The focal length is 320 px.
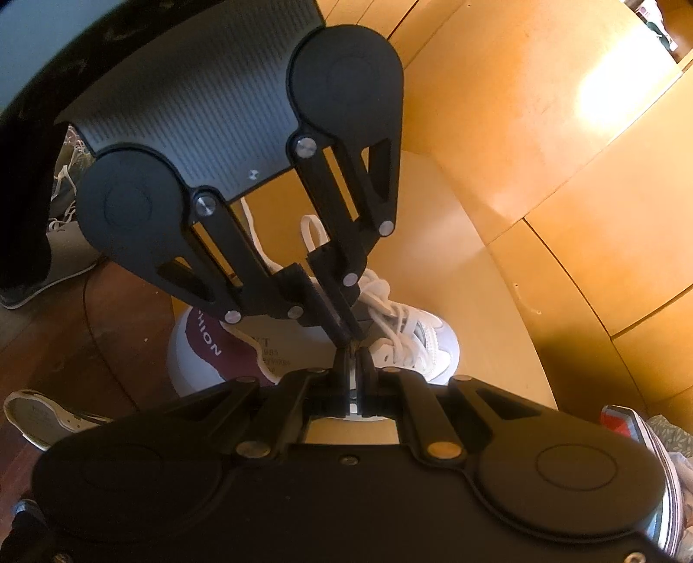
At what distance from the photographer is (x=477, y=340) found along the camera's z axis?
0.383 m

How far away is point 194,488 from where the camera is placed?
0.048 metres

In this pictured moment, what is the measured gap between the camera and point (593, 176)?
16.29 inches

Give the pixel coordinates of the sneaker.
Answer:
[403,342]

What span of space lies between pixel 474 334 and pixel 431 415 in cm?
33.5

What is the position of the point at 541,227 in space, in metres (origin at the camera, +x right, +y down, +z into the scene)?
(0.350, -0.130, 0.517)

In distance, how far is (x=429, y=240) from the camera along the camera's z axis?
43.0 centimetres

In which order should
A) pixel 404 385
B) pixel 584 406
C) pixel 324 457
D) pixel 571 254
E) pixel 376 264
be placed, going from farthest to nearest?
1. pixel 584 406
2. pixel 571 254
3. pixel 376 264
4. pixel 404 385
5. pixel 324 457

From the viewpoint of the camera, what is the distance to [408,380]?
0.101m

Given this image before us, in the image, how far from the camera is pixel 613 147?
1.218 feet

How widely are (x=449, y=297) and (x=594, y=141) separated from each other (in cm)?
39.8

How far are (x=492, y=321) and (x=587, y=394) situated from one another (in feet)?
1.705

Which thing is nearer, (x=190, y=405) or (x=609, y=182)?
(x=190, y=405)

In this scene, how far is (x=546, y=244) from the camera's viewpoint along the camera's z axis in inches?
20.70

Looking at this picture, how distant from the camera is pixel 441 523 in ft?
0.144

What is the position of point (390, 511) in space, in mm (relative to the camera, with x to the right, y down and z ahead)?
(7, 36, 46)

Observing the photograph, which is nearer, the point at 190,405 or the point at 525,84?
the point at 190,405

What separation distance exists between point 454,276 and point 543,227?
0.257 meters
